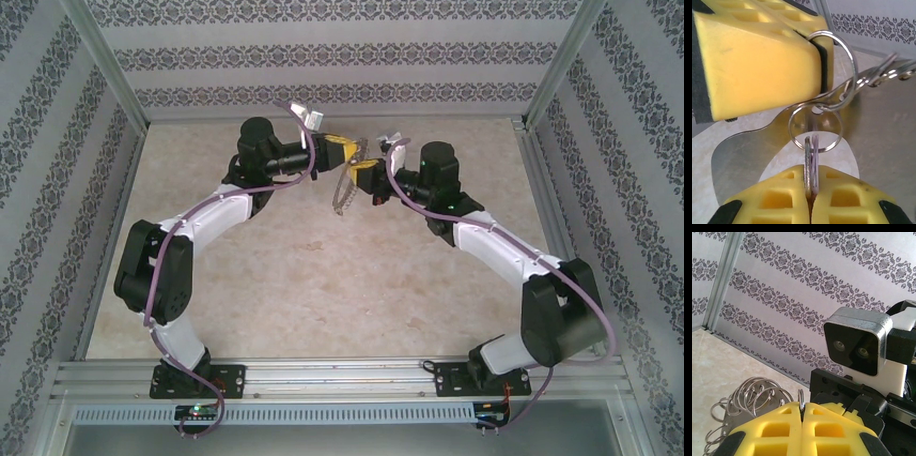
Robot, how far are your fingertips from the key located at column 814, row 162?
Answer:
22 mm
